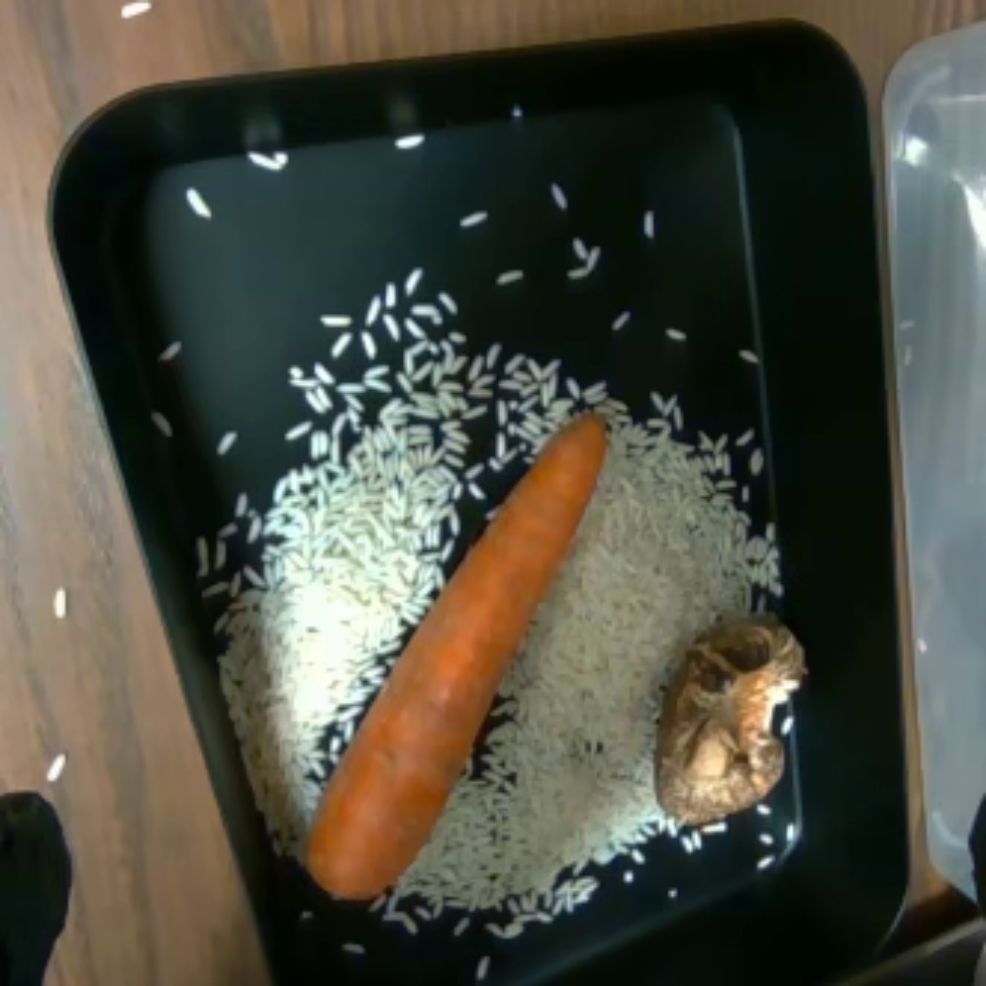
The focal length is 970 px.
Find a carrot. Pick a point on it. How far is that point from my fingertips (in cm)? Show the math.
Where the fingertips would meet: pixel (514, 839), depth: about 9.5 cm
Carrot: pixel (387, 791), depth: about 23.4 cm
Ahead = object depth - fingertip depth = 23.4 - 9.5 = 13.9 cm
Right of the fingertips: about -3.2 cm
Down from the fingertips: about 3.7 cm
Straight-line distance = sqrt(ahead^2 + right^2 + down^2) = sqrt(13.9^2 + (-3.2)^2 + 3.7^2) = 14.7 cm
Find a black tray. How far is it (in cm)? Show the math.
Pixel: (699, 126)
Edges: (156, 584), (892, 510)
Span in pixels = sqrt((892 - 156)^2 + (584 - 510)^2) = 740 px
True span: about 19.1 cm
Depth = focal length * true span / span in pixels = 970 * 19.1 / 740 = 25.0 cm
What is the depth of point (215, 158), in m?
0.212
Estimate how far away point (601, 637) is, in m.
0.276
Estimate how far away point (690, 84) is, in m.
0.248
